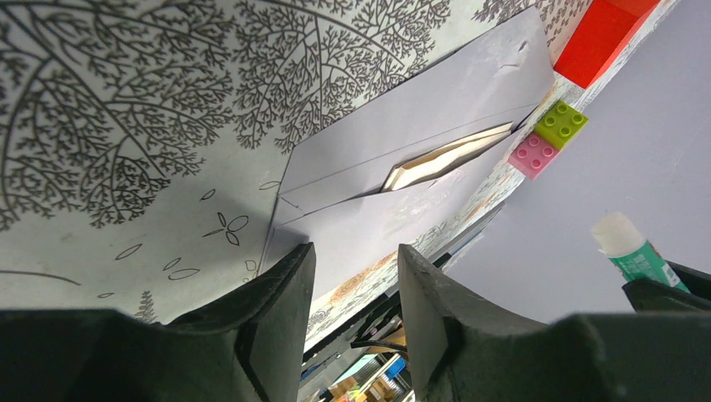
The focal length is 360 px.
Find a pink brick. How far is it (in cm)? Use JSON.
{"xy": [534, 154], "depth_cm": 34.8}
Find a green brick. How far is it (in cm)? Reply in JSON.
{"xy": [563, 121], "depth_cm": 33.1}
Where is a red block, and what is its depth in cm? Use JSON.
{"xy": [600, 49], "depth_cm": 20.4}
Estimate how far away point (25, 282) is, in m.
0.068
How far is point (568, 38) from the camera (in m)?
0.209
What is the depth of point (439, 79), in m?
0.129
